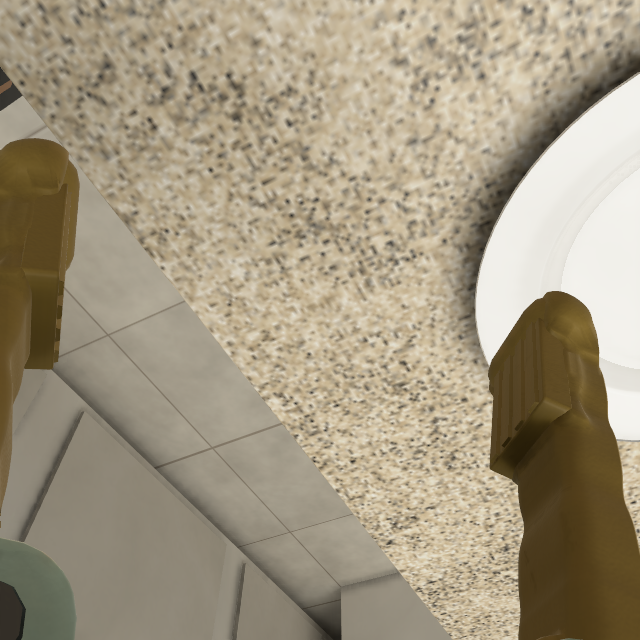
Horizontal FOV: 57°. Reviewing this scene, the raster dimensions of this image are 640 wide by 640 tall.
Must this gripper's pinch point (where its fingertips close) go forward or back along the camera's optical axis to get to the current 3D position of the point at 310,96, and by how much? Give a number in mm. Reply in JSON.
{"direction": "forward", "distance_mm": 164}

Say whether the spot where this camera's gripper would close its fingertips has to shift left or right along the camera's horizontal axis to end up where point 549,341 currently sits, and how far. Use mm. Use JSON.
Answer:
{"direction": "right", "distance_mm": 51}

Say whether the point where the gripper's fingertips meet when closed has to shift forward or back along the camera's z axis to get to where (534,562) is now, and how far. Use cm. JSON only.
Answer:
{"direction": "back", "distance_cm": 4.3}

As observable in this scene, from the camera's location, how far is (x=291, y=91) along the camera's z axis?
298 millimetres

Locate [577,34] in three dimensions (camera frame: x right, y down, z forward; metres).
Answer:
(0.123, -0.137, 0.280)

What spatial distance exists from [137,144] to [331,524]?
1707 millimetres

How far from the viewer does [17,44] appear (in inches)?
11.27

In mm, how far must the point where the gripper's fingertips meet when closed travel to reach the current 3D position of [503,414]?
53

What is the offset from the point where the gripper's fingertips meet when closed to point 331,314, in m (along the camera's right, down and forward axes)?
(0.010, 0.007, 0.247)

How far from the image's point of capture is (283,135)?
1.022 feet

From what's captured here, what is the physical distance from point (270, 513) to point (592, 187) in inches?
66.03

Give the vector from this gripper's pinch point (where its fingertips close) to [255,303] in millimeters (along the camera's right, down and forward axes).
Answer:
(-39, 0, 243)

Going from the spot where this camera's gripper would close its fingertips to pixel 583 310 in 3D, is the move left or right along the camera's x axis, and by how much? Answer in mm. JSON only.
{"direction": "right", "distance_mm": 61}

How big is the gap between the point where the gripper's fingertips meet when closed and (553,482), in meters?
0.07

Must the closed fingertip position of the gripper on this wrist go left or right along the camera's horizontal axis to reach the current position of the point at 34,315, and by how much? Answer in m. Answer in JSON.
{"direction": "left", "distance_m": 0.043}

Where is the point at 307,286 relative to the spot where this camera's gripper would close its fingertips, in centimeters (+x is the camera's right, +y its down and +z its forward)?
(-0.5, -1.0, 23.4)

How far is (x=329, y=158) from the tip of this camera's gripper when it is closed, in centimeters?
19.9

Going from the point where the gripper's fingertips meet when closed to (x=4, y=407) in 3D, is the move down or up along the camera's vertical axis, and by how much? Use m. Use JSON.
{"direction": "down", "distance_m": 0.022}

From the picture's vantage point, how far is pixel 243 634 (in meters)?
1.68

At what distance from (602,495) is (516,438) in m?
0.02
